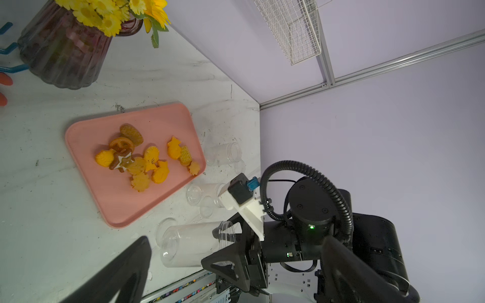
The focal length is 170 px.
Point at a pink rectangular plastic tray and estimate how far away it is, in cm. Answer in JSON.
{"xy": [162, 123], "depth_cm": 48.1}
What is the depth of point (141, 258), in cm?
8.5
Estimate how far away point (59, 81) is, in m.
0.29
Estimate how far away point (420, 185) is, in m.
0.62
